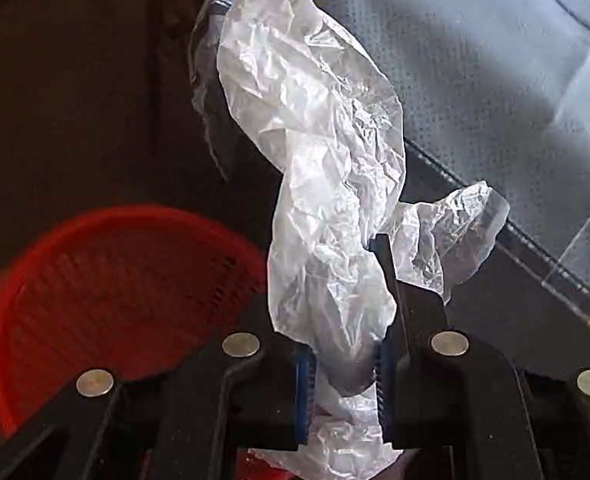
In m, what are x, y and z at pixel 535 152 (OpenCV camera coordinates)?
(0.077, -0.026, 0.136)

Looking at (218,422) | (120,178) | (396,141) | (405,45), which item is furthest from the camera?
(120,178)

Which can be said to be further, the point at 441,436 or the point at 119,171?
the point at 119,171

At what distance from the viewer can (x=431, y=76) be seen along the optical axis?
145mm

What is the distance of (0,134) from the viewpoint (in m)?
0.913

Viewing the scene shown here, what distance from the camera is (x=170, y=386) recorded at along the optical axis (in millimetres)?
73

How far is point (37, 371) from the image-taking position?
281mm

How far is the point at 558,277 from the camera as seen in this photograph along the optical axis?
0.448 feet

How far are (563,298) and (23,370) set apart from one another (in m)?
0.295

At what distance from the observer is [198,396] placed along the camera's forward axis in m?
0.071

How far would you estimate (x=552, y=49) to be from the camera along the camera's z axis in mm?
157

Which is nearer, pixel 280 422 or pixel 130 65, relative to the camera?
pixel 280 422

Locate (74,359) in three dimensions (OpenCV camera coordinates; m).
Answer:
(-0.172, 0.100, 0.335)

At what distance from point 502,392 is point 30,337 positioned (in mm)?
297

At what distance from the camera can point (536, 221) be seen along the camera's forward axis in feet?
0.451

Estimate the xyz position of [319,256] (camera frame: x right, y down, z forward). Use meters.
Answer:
(0.004, 0.003, 0.084)

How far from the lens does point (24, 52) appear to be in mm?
1032

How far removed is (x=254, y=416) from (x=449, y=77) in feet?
0.406

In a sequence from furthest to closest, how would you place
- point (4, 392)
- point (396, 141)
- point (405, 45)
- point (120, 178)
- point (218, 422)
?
point (120, 178), point (4, 392), point (405, 45), point (396, 141), point (218, 422)

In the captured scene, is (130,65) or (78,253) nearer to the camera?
(78,253)

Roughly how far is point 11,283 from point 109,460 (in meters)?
0.237
